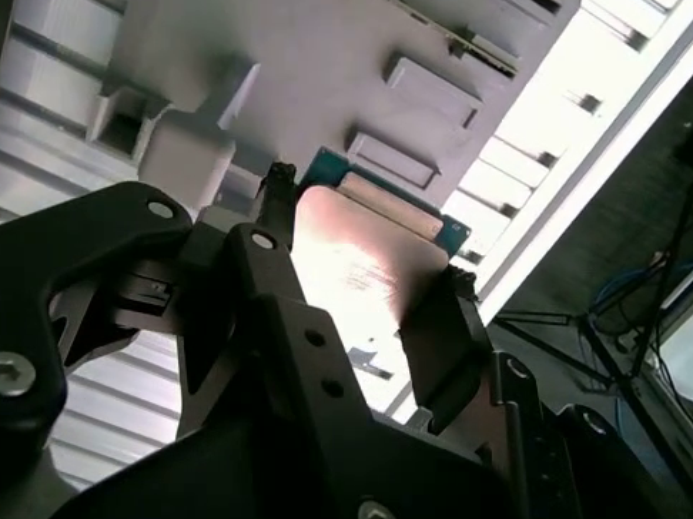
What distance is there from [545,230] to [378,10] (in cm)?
18.1

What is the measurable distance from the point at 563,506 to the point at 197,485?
0.171ft

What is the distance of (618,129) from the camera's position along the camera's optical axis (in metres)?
0.36

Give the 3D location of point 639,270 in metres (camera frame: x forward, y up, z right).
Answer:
(1.402, -0.027, 0.710)

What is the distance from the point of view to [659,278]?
125.7cm

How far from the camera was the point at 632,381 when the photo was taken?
43.25 inches

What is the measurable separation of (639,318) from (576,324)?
18.8 centimetres

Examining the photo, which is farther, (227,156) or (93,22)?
(93,22)

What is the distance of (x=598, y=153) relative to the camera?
36.4 cm

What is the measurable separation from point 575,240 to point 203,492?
4.622 ft

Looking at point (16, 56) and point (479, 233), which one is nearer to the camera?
point (16, 56)

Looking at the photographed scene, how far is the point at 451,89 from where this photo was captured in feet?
1.06

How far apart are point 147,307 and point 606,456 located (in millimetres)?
88

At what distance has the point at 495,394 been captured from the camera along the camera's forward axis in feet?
0.35

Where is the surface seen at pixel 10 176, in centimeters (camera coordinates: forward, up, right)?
(35.7, 5.4, -21.8)

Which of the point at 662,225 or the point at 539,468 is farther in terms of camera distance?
the point at 662,225

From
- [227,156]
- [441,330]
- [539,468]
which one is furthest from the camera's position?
[227,156]

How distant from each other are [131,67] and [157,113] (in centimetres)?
3.1

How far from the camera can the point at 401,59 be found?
31.4 centimetres

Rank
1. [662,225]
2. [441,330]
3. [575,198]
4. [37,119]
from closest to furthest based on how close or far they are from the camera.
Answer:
[441,330], [37,119], [575,198], [662,225]

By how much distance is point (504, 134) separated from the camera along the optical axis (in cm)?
35.7

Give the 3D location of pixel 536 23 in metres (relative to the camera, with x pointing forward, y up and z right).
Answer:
(0.319, 0.129, 0.104)

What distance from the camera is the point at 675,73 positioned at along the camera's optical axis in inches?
13.44
